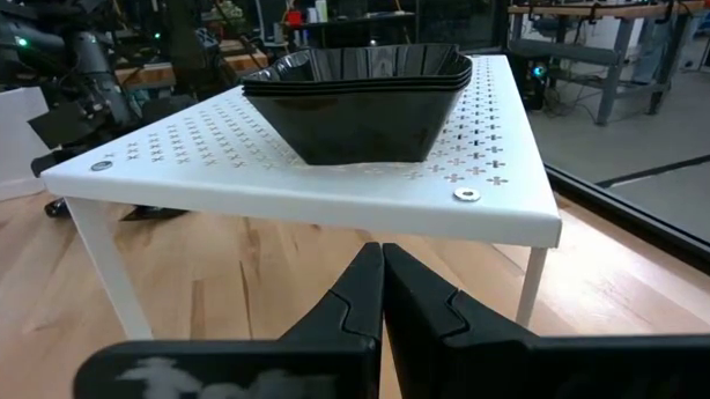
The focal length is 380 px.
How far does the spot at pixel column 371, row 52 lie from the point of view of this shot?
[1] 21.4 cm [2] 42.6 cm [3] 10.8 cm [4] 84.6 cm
[1]
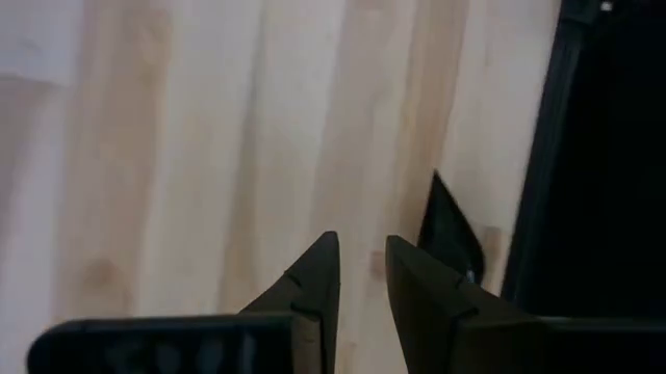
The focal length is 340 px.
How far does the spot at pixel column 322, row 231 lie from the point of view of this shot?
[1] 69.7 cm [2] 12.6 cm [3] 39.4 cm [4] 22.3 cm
[4]
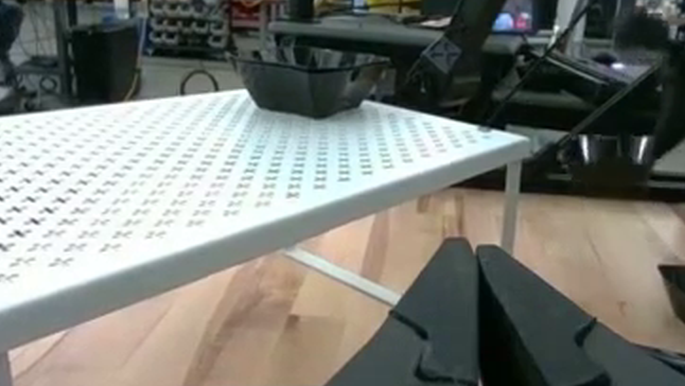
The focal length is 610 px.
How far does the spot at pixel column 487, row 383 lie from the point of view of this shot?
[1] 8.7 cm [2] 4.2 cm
[1]
